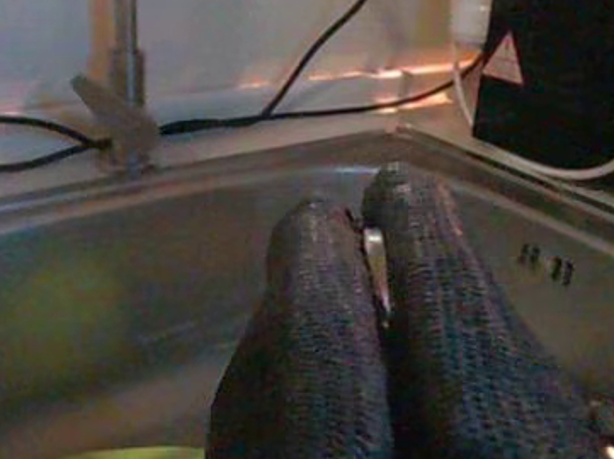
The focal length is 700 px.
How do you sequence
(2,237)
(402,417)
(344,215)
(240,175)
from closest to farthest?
(402,417) < (344,215) < (2,237) < (240,175)

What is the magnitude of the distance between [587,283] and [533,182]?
0.323 feet

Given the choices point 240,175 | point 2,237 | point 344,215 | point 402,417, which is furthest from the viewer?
point 240,175

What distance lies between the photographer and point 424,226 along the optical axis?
8.0 cm

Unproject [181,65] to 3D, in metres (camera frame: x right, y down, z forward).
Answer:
(-0.106, -0.137, 0.574)

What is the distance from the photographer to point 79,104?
1.670 feet

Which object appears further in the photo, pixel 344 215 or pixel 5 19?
pixel 5 19

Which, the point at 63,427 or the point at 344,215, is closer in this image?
the point at 344,215

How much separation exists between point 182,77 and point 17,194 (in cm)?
18.6

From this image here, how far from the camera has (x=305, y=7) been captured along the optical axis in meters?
0.619

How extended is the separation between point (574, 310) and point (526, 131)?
0.162 meters

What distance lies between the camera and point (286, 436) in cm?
5.9

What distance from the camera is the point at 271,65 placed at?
2.054ft

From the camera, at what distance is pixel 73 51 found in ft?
1.633

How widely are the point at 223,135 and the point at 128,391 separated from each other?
0.213m

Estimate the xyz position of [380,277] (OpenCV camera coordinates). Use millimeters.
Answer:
(8, 5, 79)

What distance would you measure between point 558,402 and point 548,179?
52.0 centimetres

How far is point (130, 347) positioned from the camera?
510 mm

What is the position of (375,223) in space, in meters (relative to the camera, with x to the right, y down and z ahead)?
(0.008, -0.001, 0.088)

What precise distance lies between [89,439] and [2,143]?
0.213 metres

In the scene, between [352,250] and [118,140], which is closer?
[352,250]

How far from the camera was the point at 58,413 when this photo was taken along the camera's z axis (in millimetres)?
470

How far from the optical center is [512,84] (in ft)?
1.870
